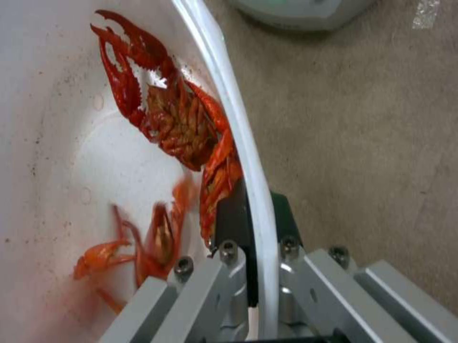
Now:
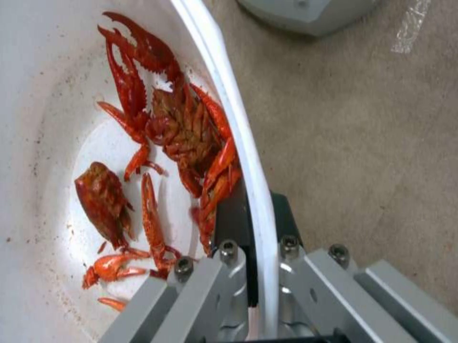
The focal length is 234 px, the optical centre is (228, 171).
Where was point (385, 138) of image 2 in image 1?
[416, 120]
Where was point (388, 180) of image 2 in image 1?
[426, 163]
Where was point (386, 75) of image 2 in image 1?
[410, 55]
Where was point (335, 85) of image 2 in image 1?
[355, 76]
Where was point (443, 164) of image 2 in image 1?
out of view
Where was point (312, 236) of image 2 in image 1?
[349, 236]
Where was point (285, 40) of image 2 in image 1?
[296, 41]
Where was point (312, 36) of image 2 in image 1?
[327, 31]
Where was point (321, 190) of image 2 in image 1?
[353, 187]
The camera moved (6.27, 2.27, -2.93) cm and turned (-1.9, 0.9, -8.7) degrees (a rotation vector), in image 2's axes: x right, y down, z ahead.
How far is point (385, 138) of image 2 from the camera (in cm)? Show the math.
Same point in image 1: (416, 120)
Lens distortion: small, but non-square pixels can throw off triangulation
Estimated depth ≈ 64.4 cm
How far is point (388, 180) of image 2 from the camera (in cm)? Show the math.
Same point in image 1: (426, 163)
Lens distortion: small
Corrected for the turn = (426, 163) rotated by (1.9, -0.9, 8.7) degrees = (419, 185)
Shift in x = 419 − 388 = 31 px
Pixels from centre = 419 − 228 = 191 px
Depth = (focal length × move right − pixels from centre × move ahead) ÷ shift = (234 × 6.27 − 191 × (-2.93)) ÷ 31 = (1467.18 − (-559.63)) ÷ 31 = 2026.81 ÷ 31 = 65.4 cm
